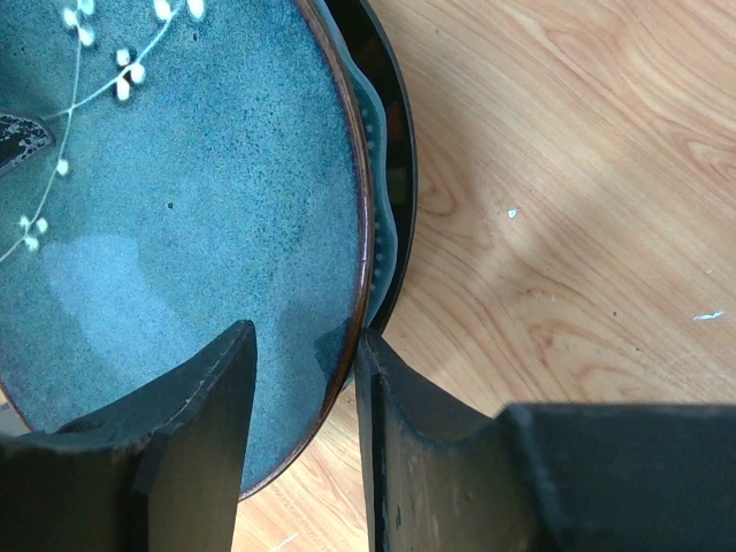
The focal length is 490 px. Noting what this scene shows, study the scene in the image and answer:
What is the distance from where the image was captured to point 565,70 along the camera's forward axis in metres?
0.161

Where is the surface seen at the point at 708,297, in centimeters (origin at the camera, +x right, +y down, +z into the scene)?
(10.0, 0.6, 15.5)

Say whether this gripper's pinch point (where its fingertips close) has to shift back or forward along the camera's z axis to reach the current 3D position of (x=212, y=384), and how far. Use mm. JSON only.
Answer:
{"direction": "back", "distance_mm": 54}

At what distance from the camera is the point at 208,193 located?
16.5 cm

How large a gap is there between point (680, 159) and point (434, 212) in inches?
2.97

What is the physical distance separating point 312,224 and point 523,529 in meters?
0.118

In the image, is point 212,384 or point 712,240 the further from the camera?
point 712,240

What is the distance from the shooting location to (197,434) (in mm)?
84

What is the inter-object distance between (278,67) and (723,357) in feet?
0.514

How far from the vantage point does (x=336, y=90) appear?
133mm

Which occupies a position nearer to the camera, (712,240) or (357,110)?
(357,110)

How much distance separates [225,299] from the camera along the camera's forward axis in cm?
16.7

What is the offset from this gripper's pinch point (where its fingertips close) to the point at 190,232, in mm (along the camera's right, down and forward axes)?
(-44, -33, 23)

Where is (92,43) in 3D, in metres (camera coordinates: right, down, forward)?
(-0.104, -0.088, 0.175)

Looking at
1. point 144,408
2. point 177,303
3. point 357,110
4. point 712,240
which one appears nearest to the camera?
point 144,408

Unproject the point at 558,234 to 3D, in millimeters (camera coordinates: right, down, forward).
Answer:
(62, -14, 169)

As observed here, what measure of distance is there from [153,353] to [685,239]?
0.187 meters

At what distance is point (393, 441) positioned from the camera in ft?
0.215

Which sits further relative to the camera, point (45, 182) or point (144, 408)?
point (45, 182)

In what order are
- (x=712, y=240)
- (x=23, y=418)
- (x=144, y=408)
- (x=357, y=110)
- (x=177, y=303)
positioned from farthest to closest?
(x=23, y=418)
(x=177, y=303)
(x=712, y=240)
(x=357, y=110)
(x=144, y=408)

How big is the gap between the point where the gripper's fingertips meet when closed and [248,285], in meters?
0.027

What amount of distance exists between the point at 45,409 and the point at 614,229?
23.2 centimetres

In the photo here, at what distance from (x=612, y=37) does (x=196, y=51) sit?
13.0 centimetres

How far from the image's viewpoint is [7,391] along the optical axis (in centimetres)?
20.7

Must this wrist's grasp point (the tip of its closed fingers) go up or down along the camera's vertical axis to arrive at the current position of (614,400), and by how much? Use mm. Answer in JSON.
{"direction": "down", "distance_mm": 24}

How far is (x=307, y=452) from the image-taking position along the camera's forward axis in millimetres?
222

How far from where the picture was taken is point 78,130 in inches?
7.41
